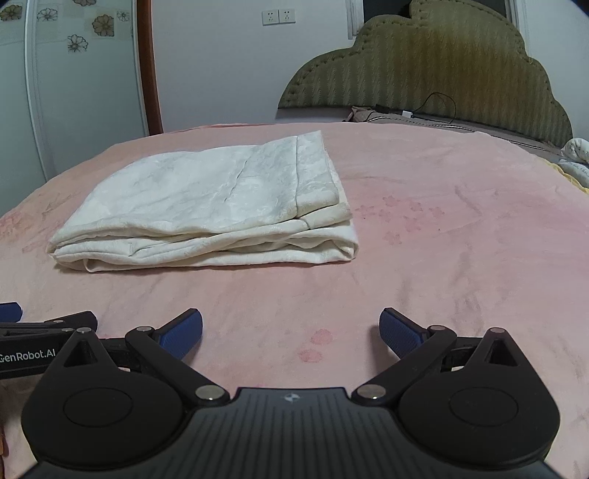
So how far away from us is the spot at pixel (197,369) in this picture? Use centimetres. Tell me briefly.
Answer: The spot at pixel (197,369) is at a depth of 12.6 centimetres.
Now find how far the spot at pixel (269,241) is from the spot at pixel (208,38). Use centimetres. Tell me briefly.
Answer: Between the spot at pixel (208,38) and the spot at pixel (269,241), the distance is 154.4 centimetres.
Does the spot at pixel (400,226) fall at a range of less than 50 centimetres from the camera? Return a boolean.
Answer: true
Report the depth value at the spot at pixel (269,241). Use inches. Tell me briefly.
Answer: In this image, the depth of the spot at pixel (269,241) is roughly 7.8 inches.
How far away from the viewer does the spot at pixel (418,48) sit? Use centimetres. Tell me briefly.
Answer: In camera coordinates, the spot at pixel (418,48) has a depth of 104.5 centimetres.
